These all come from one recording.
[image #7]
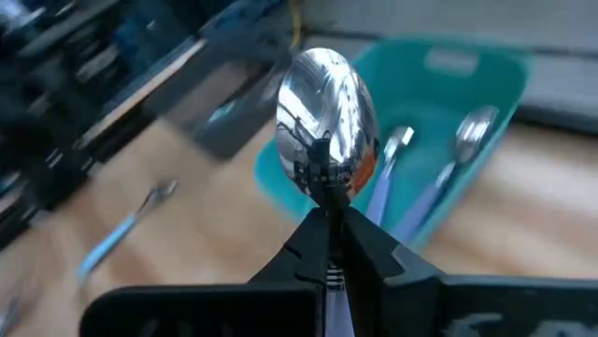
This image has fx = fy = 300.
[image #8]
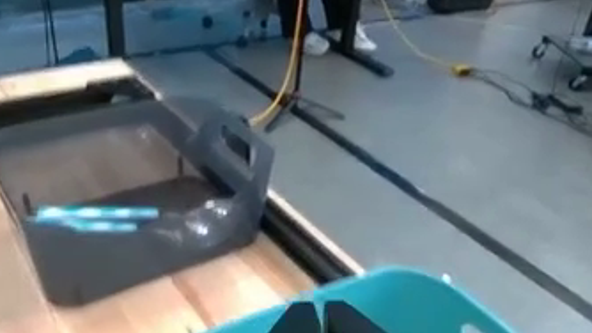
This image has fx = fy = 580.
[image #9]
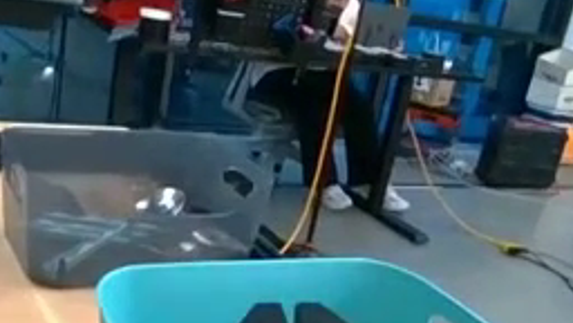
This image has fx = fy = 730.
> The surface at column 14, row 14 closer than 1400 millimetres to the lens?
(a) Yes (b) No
(a)
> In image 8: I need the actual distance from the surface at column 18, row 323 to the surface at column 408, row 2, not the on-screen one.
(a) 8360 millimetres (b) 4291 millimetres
(b)
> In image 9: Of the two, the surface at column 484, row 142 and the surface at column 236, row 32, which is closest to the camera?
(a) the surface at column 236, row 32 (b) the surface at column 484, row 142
(a)
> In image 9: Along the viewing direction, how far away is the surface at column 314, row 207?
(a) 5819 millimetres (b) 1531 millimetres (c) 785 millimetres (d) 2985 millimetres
(d)
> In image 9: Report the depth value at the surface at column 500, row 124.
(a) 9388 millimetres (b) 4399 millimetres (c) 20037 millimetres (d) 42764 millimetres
(b)
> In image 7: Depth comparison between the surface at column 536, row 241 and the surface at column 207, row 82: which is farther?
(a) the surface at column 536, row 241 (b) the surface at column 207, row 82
(b)
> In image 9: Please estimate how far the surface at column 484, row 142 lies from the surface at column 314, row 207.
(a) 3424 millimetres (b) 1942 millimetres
(b)
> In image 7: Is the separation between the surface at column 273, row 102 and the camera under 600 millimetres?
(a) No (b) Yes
(b)
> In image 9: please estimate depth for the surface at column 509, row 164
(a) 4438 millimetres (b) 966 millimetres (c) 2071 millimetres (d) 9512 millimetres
(a)
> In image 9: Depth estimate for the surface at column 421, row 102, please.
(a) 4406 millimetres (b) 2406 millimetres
(a)
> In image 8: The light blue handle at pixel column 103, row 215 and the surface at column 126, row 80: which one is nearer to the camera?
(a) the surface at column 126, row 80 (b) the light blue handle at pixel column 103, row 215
(b)
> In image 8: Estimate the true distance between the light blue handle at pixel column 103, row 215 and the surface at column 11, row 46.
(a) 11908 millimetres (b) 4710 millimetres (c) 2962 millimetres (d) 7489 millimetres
(c)
